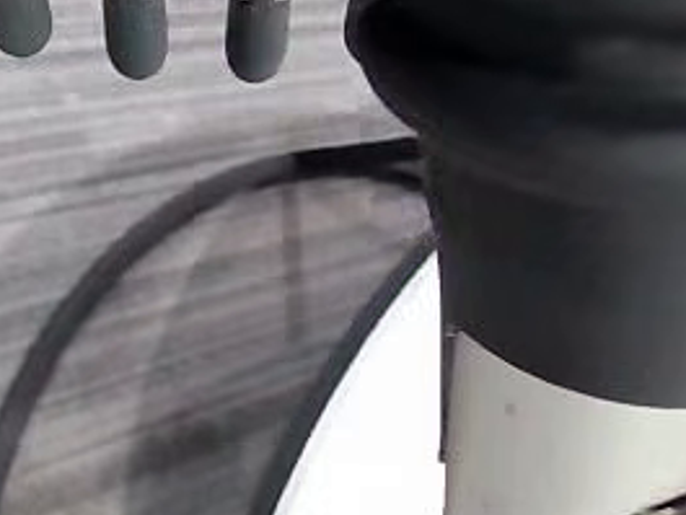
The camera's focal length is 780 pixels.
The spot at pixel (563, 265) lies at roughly 3 inches from the camera.
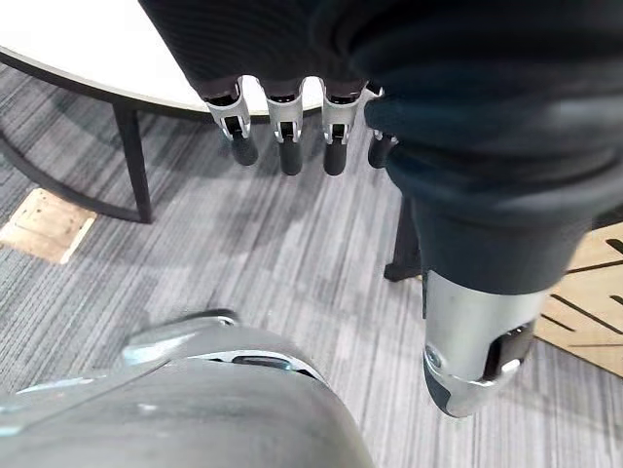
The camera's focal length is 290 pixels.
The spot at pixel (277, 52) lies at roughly 3 inches from the camera.
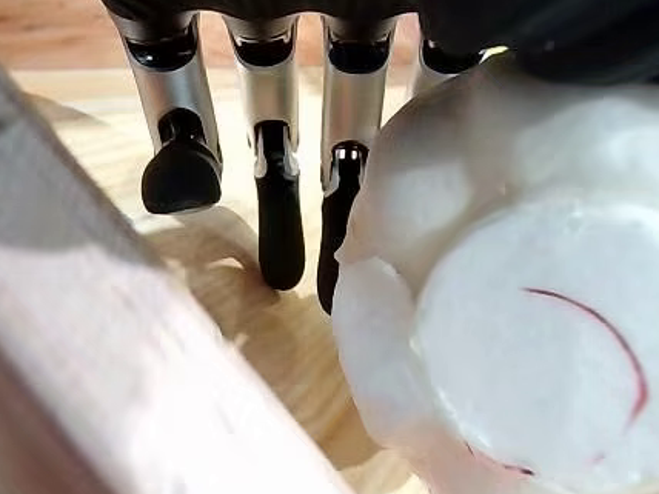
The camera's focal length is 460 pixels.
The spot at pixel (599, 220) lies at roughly 3 inches from the camera.
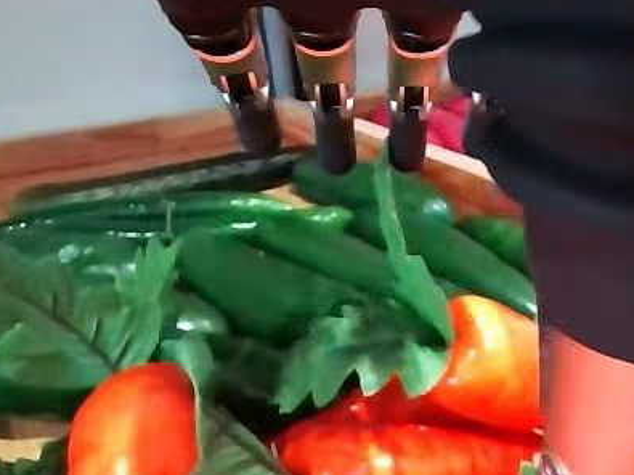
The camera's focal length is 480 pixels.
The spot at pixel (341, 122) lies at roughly 7 inches from the camera.
